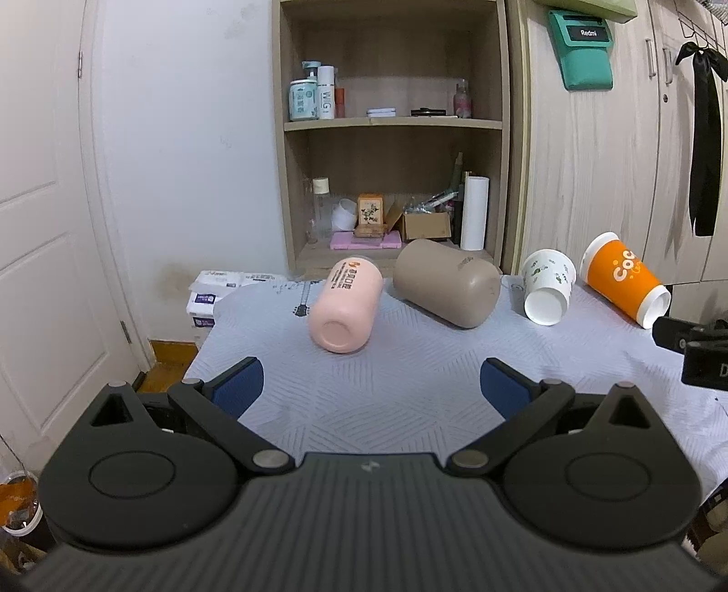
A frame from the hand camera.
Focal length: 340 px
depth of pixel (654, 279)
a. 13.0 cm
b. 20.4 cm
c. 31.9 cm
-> c
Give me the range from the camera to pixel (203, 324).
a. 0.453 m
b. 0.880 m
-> b
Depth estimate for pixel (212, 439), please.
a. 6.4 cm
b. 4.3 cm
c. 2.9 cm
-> a
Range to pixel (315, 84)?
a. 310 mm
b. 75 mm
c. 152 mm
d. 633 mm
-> d
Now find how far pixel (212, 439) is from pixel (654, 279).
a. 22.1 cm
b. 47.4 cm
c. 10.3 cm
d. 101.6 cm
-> b
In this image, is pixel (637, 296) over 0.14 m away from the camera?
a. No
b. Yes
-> b
